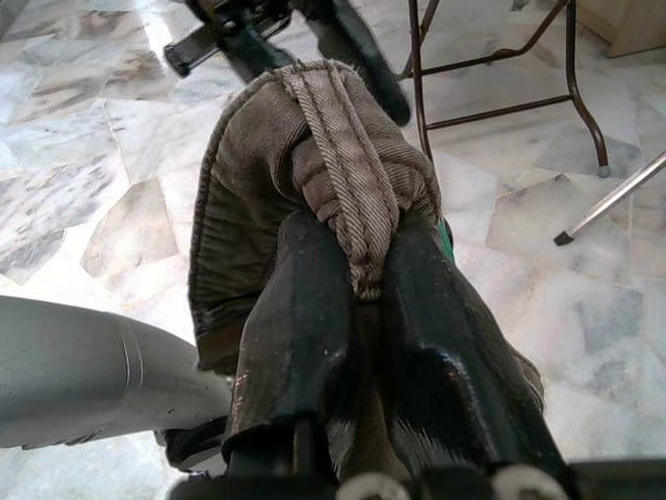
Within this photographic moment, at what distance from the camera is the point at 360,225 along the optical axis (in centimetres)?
6.9

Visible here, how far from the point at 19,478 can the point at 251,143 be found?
1.06 metres

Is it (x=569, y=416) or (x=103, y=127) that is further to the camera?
(x=103, y=127)

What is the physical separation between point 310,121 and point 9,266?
4.496ft

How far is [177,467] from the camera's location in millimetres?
405

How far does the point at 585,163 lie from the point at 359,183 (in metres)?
1.23

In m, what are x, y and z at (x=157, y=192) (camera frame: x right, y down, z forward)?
(-0.520, -0.159, 1.242)

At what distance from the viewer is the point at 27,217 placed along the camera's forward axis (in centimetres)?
124.8

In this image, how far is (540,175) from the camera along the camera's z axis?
1076 millimetres

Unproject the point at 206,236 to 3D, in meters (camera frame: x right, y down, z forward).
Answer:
(-0.034, -0.002, 0.114)

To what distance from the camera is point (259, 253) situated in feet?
0.38

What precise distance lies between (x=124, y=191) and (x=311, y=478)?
1375mm

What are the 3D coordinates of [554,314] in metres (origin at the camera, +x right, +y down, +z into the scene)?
(0.460, 0.142, 0.867)

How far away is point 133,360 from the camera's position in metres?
0.29

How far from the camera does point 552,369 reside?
810 mm

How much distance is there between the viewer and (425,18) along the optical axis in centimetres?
99.1

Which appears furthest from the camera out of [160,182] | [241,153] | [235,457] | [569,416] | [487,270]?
[160,182]

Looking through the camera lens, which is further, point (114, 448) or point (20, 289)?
point (20, 289)

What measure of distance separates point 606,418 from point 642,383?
0.10 meters

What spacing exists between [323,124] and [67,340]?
0.25 meters

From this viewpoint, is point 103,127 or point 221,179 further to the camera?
point 103,127

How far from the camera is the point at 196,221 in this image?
4.47 inches

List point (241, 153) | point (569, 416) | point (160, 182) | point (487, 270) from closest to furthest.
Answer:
point (241, 153) < point (569, 416) < point (487, 270) < point (160, 182)
